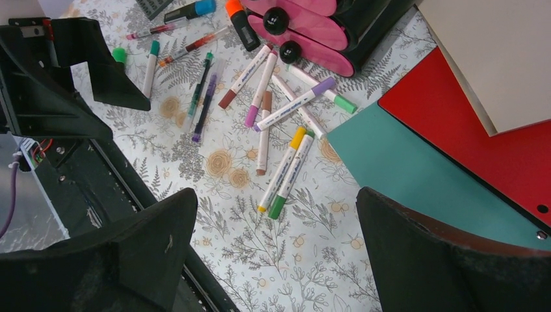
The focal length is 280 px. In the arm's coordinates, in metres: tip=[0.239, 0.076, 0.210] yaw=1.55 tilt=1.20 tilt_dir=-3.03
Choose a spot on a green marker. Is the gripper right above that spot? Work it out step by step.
Green marker: at (292, 175)
Going straight down, the gripper lands at: (335, 223)
Gap right in the picture: about -0.050 m
Gap up in the picture: about 0.060 m
Picture right, in the arm's axes = (cos(yaw), sin(yaw)) = (cos(1.55), sin(1.55)) = (0.021, 1.000)
Picture up, in the arm's axes = (-sin(yaw), cos(yaw)) = (-1.000, 0.021)
Move = gap right * picture right + gap up * picture up = -0.050 * (0.021, 1.000) + 0.060 * (-1.000, 0.021) = (-0.061, -0.049) m
New position = tip + move = (0.239, 0.076) + (-0.061, -0.049) = (0.178, 0.027) m
Distance to move = sqrt((-0.061)^2 + (-0.049)^2) = 0.078 m
Lined up (within 0.02 m)? 0.078 >= 0.02, so no
